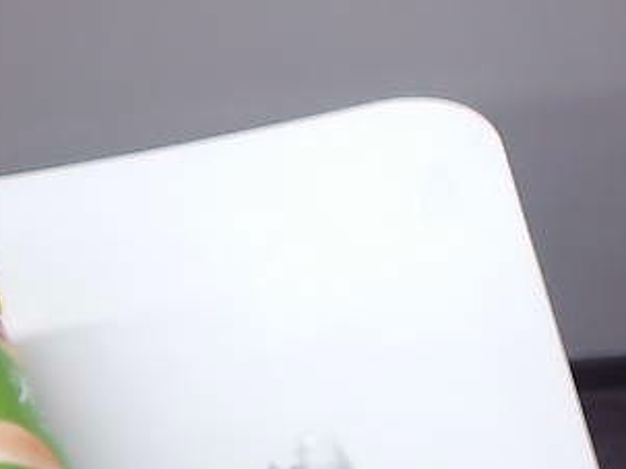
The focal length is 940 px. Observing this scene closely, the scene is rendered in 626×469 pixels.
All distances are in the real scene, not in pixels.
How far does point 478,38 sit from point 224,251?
0.48 meters

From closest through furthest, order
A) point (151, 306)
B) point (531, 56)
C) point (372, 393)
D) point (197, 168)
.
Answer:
point (372, 393), point (151, 306), point (197, 168), point (531, 56)

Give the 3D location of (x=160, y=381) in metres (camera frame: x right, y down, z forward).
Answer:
(-0.059, 0.057, 0.377)

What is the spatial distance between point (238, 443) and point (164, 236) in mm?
125

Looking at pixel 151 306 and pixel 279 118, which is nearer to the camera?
pixel 151 306

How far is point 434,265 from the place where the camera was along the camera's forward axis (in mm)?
404

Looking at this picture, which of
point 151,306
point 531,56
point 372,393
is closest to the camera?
point 372,393

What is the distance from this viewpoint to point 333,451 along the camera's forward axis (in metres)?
0.34

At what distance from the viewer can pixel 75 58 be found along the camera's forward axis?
32.92 inches

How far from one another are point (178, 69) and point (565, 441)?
597 millimetres

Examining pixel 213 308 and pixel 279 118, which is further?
pixel 279 118

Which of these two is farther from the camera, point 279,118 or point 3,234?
point 279,118

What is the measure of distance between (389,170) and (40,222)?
0.17 m

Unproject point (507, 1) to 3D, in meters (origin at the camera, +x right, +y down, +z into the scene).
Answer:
(0.170, -0.204, 0.799)

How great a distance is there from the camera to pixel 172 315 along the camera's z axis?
403 millimetres

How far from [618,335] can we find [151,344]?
0.88 metres

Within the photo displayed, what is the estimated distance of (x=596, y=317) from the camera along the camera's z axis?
3.670 feet

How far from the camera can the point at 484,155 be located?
17.81 inches

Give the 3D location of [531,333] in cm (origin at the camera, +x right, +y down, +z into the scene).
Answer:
(8.5, 3.9, 36.8)

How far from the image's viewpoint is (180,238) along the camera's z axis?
439 millimetres

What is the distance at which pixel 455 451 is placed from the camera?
334mm

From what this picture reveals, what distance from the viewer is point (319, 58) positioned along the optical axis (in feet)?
2.76

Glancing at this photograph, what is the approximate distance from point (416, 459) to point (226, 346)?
0.308ft
